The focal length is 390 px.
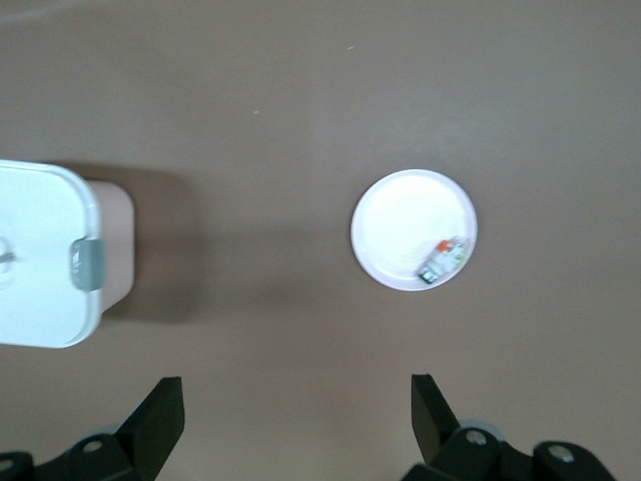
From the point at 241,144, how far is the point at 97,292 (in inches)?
11.42

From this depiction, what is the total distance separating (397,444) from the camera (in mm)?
659

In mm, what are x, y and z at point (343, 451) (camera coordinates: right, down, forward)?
(35, 363, 668)

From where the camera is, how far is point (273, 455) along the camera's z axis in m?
0.679

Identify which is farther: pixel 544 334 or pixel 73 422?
pixel 73 422

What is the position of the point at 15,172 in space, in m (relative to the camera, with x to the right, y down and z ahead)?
(-0.376, -0.085, 0.470)

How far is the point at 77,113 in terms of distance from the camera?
60.9cm

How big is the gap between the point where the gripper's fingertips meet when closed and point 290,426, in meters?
0.569

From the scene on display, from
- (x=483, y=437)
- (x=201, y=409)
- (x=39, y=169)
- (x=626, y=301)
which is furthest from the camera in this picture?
(x=201, y=409)

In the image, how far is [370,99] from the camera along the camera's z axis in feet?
1.889

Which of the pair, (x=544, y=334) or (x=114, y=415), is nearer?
(x=544, y=334)

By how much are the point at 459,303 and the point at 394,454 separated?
0.288 m

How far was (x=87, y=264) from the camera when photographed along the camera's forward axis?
0.479 m

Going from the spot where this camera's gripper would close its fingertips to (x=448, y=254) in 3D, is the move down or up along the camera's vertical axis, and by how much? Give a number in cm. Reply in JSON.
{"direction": "up", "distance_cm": 4.2}

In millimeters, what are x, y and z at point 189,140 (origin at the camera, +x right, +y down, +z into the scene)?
(-208, -158, 604)

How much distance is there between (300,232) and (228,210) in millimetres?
120

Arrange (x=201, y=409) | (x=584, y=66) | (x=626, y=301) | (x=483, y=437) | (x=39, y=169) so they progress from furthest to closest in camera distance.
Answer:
(x=201, y=409) → (x=626, y=301) → (x=584, y=66) → (x=39, y=169) → (x=483, y=437)

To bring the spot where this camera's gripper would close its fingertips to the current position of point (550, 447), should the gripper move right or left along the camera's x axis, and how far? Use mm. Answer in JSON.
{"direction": "right", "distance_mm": 69}

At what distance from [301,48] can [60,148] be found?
41.9 centimetres

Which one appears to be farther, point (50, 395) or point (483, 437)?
point (50, 395)

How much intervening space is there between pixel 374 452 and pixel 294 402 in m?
0.163

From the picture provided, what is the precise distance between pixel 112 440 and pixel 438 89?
584 millimetres

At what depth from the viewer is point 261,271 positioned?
0.628 metres

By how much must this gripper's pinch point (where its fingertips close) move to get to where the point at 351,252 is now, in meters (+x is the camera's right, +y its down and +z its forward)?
(0.055, -0.044, 0.450)

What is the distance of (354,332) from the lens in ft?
2.078

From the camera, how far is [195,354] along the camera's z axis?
2.162 ft

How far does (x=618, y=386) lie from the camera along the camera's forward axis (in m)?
0.616
